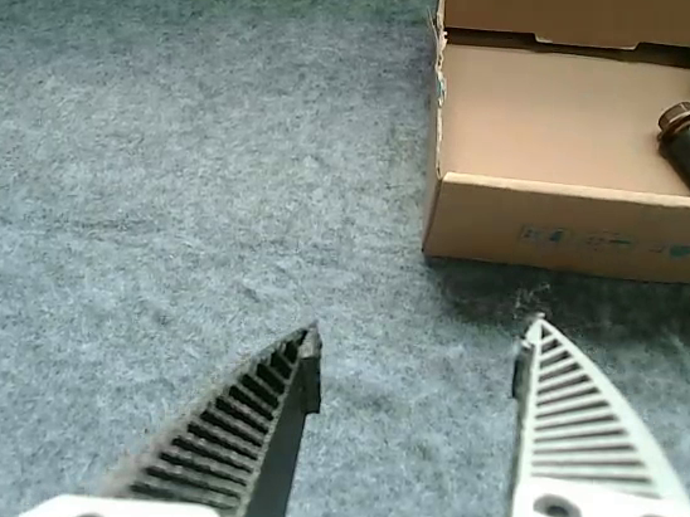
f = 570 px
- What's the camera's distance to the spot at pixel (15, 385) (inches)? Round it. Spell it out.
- Eight inches
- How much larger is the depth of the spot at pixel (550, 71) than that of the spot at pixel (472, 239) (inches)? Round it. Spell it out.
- Three inches
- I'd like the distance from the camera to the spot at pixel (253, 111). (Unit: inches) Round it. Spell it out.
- Eleven inches
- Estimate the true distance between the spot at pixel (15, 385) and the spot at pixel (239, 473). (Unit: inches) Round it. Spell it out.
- Six inches
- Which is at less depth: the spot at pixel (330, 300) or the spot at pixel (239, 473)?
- The spot at pixel (239, 473)
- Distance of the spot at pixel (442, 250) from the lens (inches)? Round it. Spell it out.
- Nine inches
